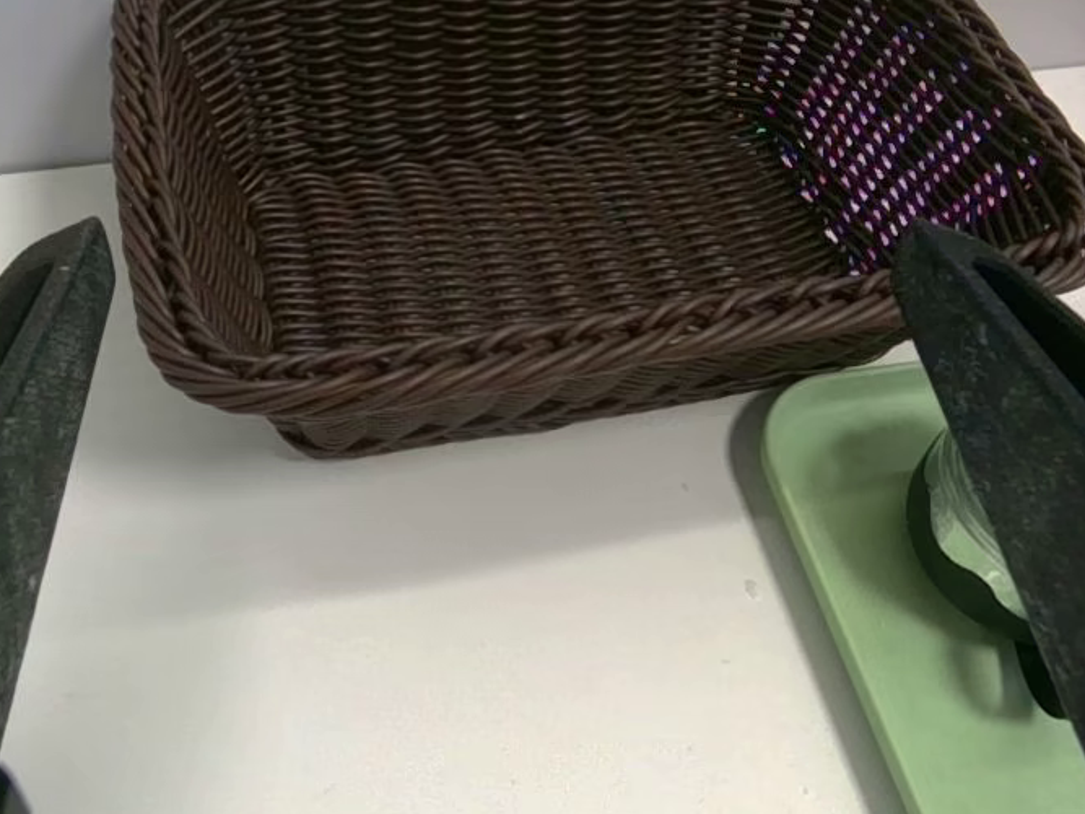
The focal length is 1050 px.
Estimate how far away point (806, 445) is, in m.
0.369
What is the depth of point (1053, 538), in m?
0.091
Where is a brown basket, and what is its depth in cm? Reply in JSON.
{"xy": [518, 350], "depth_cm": 28.0}
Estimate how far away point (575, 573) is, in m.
0.343
